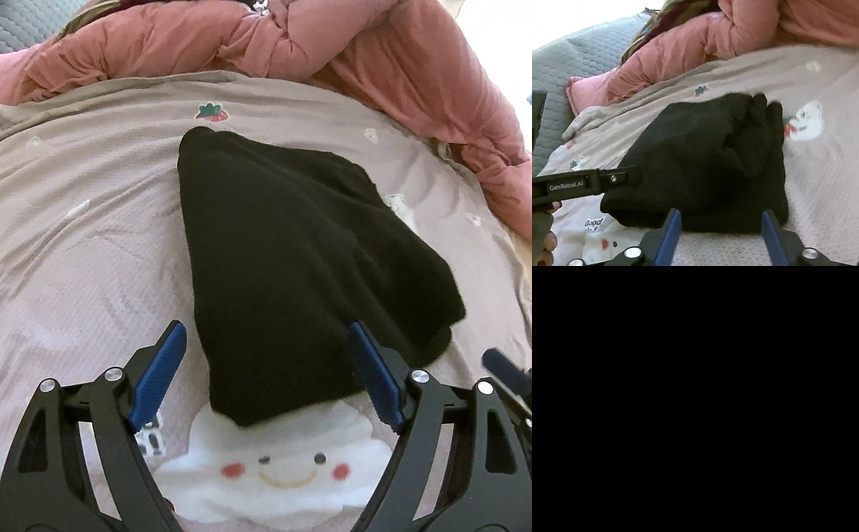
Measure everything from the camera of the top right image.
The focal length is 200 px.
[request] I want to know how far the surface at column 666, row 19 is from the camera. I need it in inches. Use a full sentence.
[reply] In this image, the depth of the surface at column 666, row 19 is roughly 25.7 inches.
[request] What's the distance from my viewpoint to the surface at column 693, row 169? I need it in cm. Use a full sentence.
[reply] The range from the camera to the surface at column 693, row 169 is 18.9 centimeters.
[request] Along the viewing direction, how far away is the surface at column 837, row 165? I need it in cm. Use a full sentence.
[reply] The surface at column 837, row 165 appears at a camera distance of 16.7 centimeters.
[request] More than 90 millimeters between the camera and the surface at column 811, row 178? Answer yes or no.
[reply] Yes.
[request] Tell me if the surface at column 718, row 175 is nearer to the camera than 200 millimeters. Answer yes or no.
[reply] Yes.
